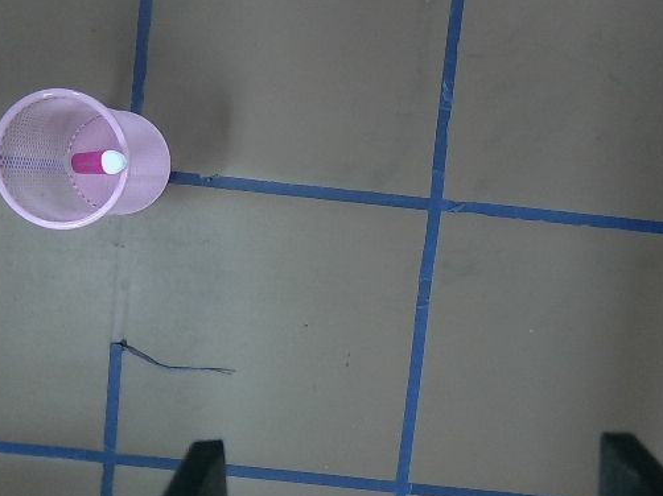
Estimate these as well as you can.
### How far is the pink cup at (53, 124) displaced sideways from the gripper fingers? A rough figure will do. Reply in plain English.
Just about 23cm to the left.

### remaining end effector advance to the pink cup at (53, 124)? A rough figure will do. Reply in plain English.
29cm more.

### Camera frame question: should the TCP go up or down to point at the pink cup at (53, 124)? Reply in plain English.
I'd say up.

